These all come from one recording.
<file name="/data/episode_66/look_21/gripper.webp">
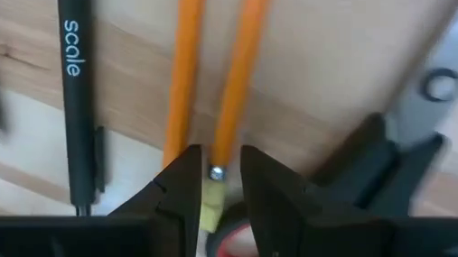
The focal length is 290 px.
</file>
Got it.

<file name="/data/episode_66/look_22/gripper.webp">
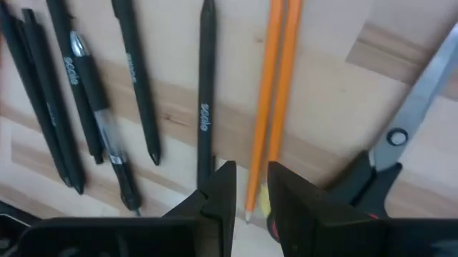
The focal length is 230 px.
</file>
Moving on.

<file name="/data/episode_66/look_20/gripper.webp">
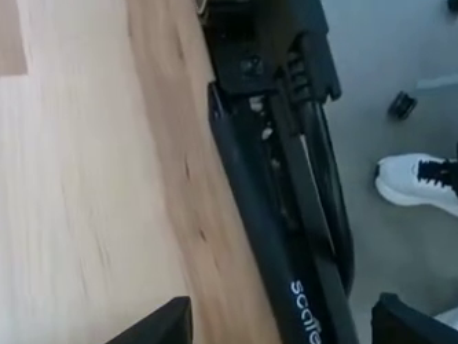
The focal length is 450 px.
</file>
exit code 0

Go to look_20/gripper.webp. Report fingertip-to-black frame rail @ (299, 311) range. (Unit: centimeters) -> 1.3 centimeters
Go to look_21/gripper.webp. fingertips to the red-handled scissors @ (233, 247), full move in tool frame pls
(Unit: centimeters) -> right by 0.8 centimeters, down by 5.0 centimeters, forward by 0.5 centimeters
